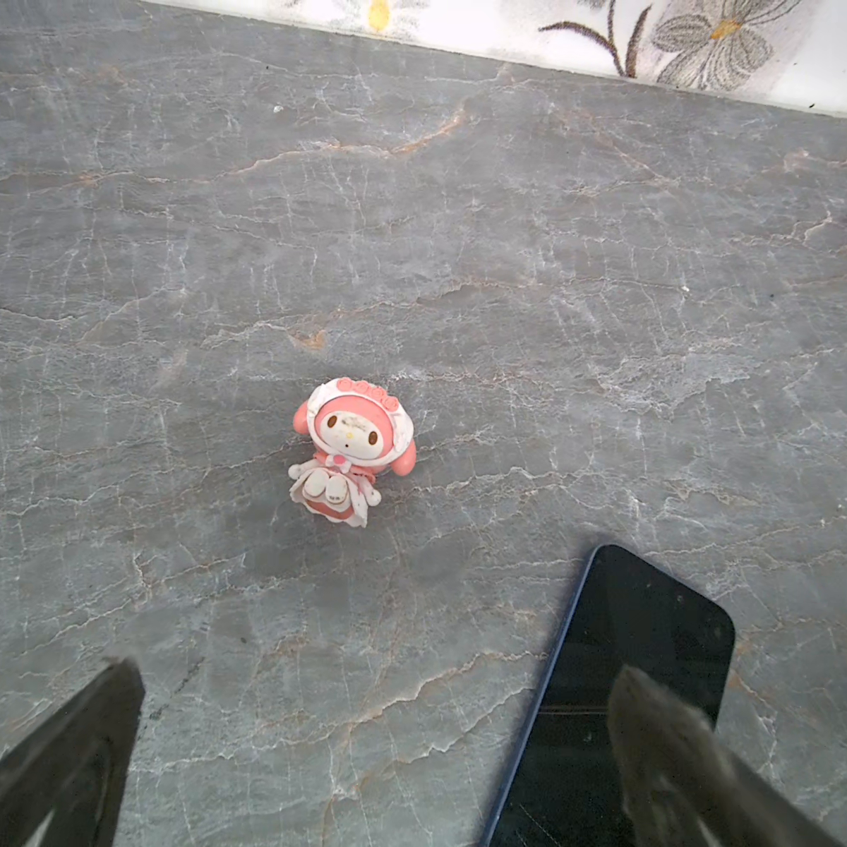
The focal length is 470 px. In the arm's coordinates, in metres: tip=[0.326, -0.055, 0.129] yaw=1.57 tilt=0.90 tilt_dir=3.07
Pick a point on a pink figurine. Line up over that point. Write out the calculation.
Pink figurine: pixel (344, 457)
Going straight down, the gripper lands at: (341, 668)
Offset right in the picture ≈ -0.002 m
Offset up in the picture ≈ 0.079 m
Picture right, in the arm's axes = (cos(yaw), sin(yaw)) = (cos(1.57), sin(1.57)) = (0.001, 1.000)
Picture up, in the arm's axes = (-sin(yaw), cos(yaw)) = (-1.000, 0.001)
Move = offset right · picture right + offset up · picture up = -0.002 · (0.001, 1.000) + 0.079 · (-1.000, 0.001) = (-0.079, -0.002) m
New position = tip + move = (0.326, -0.055) + (-0.079, -0.002) = (0.247, -0.057) m
Length of the move = √((-0.079)² + (-0.002)²) = 0.079 m
Lined up already (within 0.02 m)? 0.079 ≥ 0.02, so no
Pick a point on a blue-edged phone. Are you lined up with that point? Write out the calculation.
Blue-edged phone: pixel (648, 623)
Going straight down, the gripper lands at: (341, 668)
Offset right in the picture ≈ 0.140 m
Offset up in the picture ≈ 0.016 m
Picture right, in the arm's axes = (cos(yaw), sin(yaw)) = (cos(1.57), sin(1.57)) = (0.001, 1.000)
Picture up, in the arm's axes = (-sin(yaw), cos(yaw)) = (-1.000, 0.001)
Move = offset right · picture right + offset up · picture up = 0.140 · (0.001, 1.000) + 0.016 · (-1.000, 0.001) = (-0.016, 0.140) m
New position = tip + move = (0.326, -0.055) + (-0.016, 0.140) = (0.310, 0.085) m
Length of the move = √((-0.016)² + 0.140²) = 0.141 m
Lined up (within 0.02 m)? 0.141 ≥ 0.02, so no
